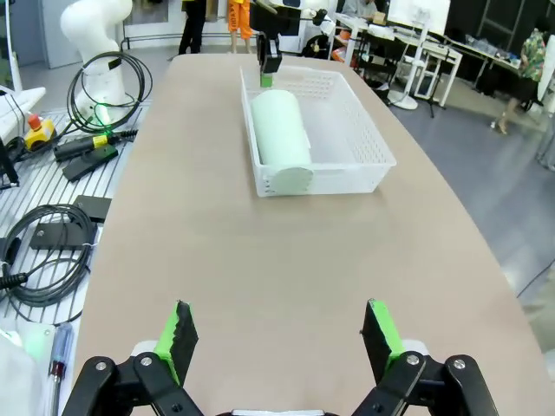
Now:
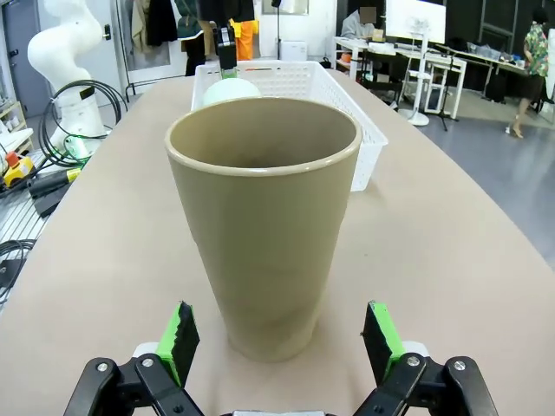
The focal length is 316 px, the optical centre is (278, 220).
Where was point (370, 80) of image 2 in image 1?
[366, 60]
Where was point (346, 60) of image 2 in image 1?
[344, 37]
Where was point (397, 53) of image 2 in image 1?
[396, 38]
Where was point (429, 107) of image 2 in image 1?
[419, 92]
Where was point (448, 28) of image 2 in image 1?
[449, 21]
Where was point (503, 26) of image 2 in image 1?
[504, 24]
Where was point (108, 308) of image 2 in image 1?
[194, 273]
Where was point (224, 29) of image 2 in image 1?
[272, 41]
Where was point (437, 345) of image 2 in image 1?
[416, 308]
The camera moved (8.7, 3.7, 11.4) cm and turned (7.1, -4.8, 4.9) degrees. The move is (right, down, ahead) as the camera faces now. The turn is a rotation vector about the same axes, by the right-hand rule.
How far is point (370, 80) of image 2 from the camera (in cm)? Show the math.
Same point in image 1: (366, 60)
Lens distortion: too large to triangulate
Depth by eye ≈ 262.0 cm
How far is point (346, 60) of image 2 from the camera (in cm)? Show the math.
Same point in image 1: (344, 37)
Lens distortion: too large to triangulate
Depth by eye ≈ 288.1 cm
